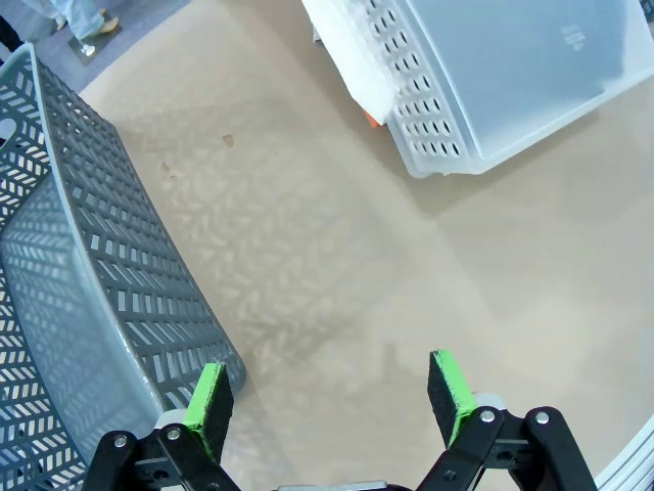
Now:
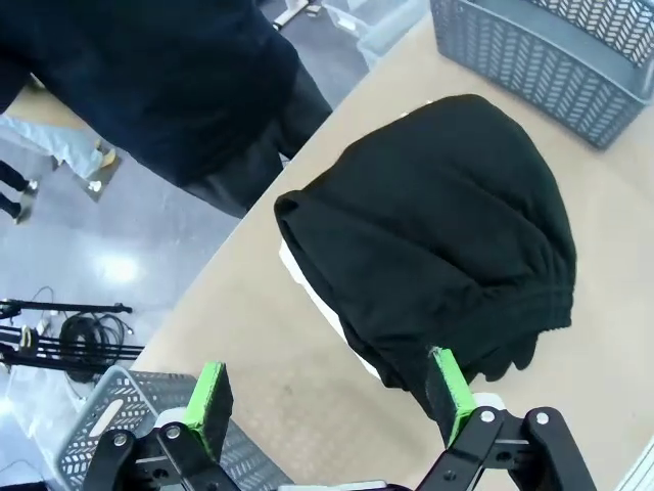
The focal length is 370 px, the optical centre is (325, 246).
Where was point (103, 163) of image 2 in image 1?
[103, 28]
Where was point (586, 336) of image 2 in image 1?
[634, 175]
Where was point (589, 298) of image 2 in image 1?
[636, 135]
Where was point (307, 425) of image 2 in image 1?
[239, 193]
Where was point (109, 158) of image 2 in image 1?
[111, 25]
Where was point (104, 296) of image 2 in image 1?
hidden
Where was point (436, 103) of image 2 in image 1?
out of view
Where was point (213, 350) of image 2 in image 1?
[148, 94]
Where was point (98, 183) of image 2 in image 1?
[92, 48]
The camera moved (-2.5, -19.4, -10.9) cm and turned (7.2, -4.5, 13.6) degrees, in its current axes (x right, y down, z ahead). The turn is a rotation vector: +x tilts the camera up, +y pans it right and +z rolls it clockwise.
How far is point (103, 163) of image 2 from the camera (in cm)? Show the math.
Same point in image 1: (103, 28)
Lens distortion: too large to triangulate
Depth: about 178.8 cm
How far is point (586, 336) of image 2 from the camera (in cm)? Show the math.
Same point in image 1: (634, 175)
Lens distortion: too large to triangulate
Depth: about 33.1 cm
